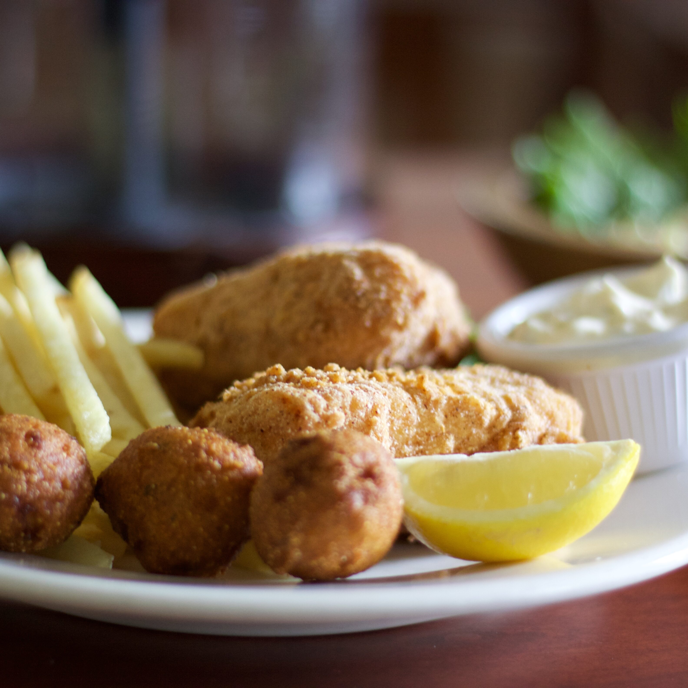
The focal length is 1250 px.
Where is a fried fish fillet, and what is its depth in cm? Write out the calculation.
Pixel: (397, 408)
Edges: (202, 408), (582, 413)
Size in pixels = √((582 - 202)² + (413 - 408)²) = 380 px
Actual size ≈ 11.6 cm
Depth = focal length × actual size / size in pixels = 1250 × 11.6 / 380 = 38.2 cm
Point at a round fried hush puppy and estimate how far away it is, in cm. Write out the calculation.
Pixel: (181, 498)
Edges: (98, 480), (247, 513)
Size in pixels = √((247 - 98)² + (513 - 480)²) = 153 px
Actual size ≈ 4.1 cm
Depth = focal length × actual size / size in pixels = 1250 × 4.1 / 153 = 33.5 cm
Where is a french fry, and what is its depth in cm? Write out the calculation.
Pixel: (61, 351)
Edges: (21, 252), (100, 449)
Size in pixels = √((100 - 21)² + (449 - 252)²) = 212 px
Actual size ≈ 6.9 cm
Depth = focal length × actual size / size in pixels = 1250 × 6.9 / 212 = 40.7 cm
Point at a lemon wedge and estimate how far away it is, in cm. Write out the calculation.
Pixel: (514, 497)
Edges: (404, 514), (629, 479)
Size in pixels = √((629 - 404)² + (514 - 479)²) = 228 px
Actual size ≈ 6.2 cm
Depth = focal length × actual size / size in pixels = 1250 × 6.2 / 228 = 34.0 cm
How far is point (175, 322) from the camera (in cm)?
48.1
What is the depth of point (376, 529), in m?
0.32
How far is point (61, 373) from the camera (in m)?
0.40
